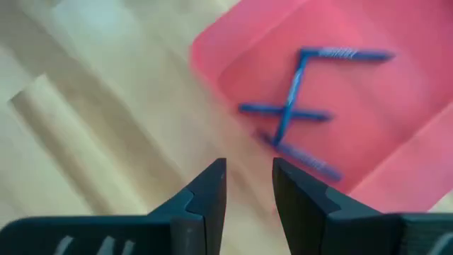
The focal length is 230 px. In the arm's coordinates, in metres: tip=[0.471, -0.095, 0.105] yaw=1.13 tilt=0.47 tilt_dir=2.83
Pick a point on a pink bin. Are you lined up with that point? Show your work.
Pink bin: at (384, 141)
Going straight down, the gripper lands at: (249, 160)
Error right in the picture ≈ 0.126 m
Error up in the picture ≈ 0.019 m
Picture right, in the arm's axes = (cos(yaw), sin(yaw)) = (cos(1.13), sin(1.13)) = (0.427, 0.904)
Picture up, in the arm's axes = (-sin(yaw), cos(yaw)) = (-0.904, 0.427)
Move = error right · picture right + error up · picture up = 0.126 · (0.427, 0.904) + 0.019 · (-0.904, 0.427) = (0.037, 0.122) m
New position = tip + move = (0.471, -0.095) + (0.037, 0.122) = (0.508, 0.027) m
Distance to move = √(0.037² + 0.122²) = 0.127 m
Lined up (within 0.02 m)? 0.127 ≥ 0.02, so no
